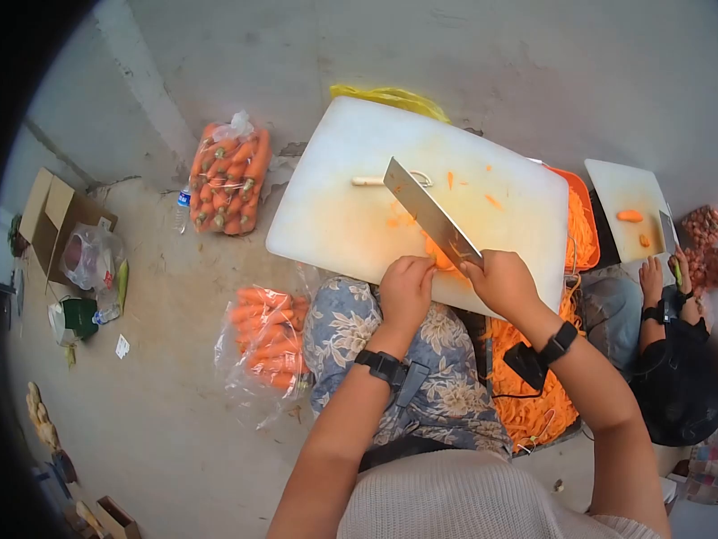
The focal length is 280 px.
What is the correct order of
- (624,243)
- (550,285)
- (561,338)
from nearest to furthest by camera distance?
(561,338), (550,285), (624,243)

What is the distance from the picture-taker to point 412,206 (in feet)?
1.31

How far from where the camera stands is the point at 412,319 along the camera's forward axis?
372mm

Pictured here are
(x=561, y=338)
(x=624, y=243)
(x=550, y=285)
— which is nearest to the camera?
(x=561, y=338)

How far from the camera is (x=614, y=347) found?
1.548 ft

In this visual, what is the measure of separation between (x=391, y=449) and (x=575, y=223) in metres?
0.69

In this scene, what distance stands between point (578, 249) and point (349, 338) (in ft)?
2.10

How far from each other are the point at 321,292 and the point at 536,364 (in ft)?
1.07

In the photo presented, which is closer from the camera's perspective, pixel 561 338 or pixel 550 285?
pixel 561 338

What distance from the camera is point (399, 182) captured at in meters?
0.38

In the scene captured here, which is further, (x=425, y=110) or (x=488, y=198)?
(x=425, y=110)

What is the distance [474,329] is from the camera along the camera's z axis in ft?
2.18

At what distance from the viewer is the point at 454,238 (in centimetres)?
35.7

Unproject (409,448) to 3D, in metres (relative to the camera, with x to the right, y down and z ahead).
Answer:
(0.070, 0.286, 0.369)

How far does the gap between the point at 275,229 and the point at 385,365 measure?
28.4 cm

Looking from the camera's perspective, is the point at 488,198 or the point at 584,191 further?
the point at 584,191

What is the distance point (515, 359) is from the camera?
29.0 centimetres

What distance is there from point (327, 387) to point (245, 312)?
0.34m

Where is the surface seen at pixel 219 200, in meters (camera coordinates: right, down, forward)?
(-0.424, -0.206, 0.731)

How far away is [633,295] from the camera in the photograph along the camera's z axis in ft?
1.42

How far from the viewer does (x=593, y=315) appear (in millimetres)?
553

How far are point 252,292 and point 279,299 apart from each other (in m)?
0.08

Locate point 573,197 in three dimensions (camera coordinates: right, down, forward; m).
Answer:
(0.606, -0.225, 0.601)
